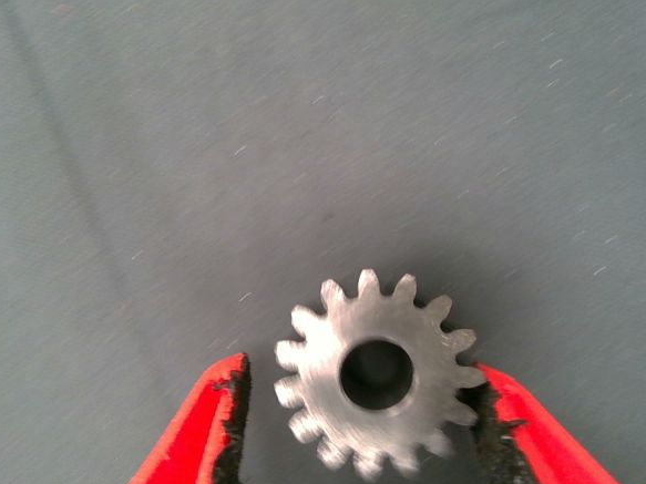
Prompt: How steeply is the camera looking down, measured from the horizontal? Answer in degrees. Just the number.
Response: 84

